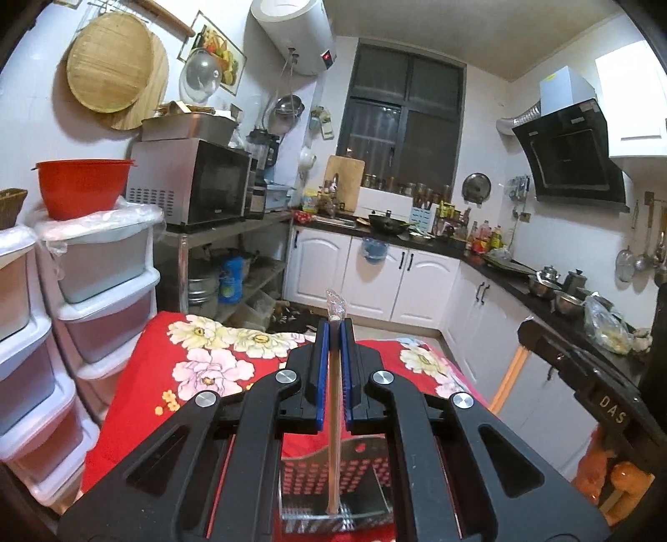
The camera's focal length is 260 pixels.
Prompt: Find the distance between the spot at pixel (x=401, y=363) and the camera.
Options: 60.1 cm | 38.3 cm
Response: 60.1 cm

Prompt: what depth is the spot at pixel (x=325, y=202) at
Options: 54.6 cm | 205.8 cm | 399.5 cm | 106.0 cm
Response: 205.8 cm

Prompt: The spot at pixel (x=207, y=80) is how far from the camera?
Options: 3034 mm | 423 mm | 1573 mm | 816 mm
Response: 816 mm

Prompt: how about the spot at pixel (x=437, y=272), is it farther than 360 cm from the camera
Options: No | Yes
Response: No

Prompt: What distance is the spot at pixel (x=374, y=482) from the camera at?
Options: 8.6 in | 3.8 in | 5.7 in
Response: 8.6 in

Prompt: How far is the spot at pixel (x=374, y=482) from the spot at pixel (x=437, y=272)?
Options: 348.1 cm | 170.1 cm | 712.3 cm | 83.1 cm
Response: 170.1 cm

